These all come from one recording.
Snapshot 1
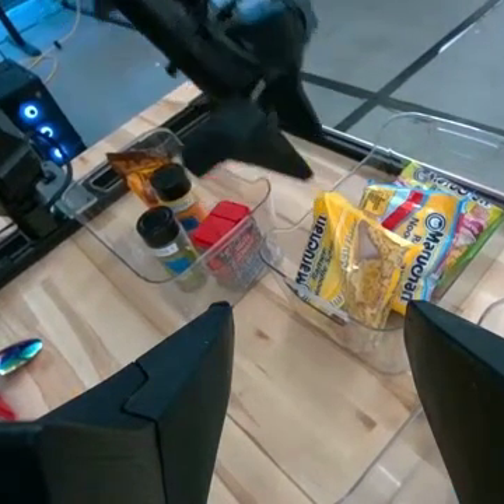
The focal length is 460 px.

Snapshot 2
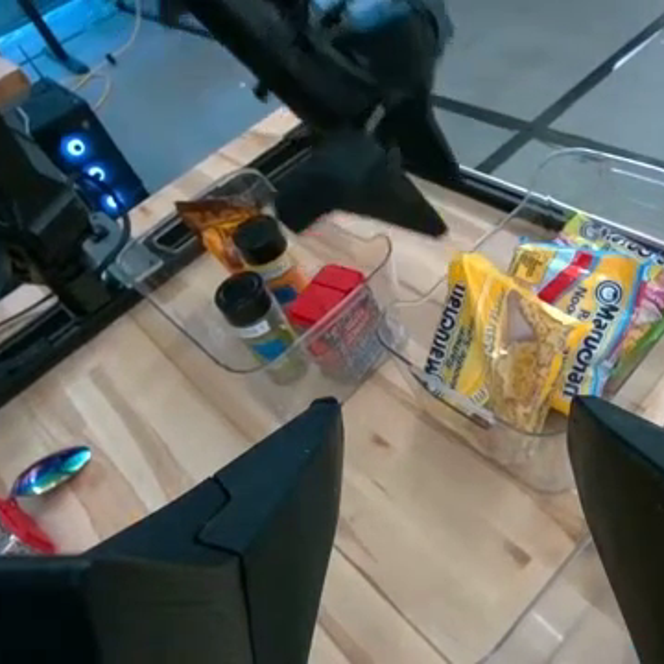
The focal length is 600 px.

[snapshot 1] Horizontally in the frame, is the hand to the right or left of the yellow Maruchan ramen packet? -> Left
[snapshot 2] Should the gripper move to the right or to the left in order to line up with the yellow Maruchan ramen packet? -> Right
